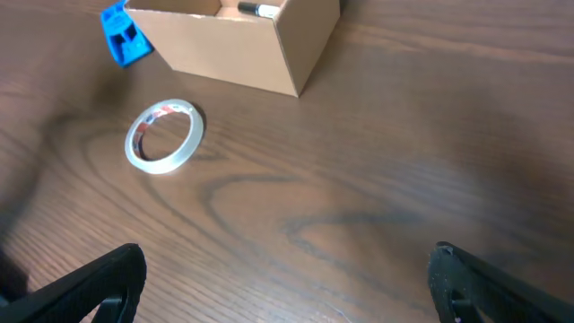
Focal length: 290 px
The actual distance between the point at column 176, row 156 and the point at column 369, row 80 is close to 9 inches.
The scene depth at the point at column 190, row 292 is 10 inches.
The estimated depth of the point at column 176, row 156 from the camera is 13 inches.
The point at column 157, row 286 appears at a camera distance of 10 inches.
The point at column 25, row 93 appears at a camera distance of 18 inches.
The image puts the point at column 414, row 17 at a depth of 13 inches.
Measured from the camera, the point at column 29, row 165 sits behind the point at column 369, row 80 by 3 inches.
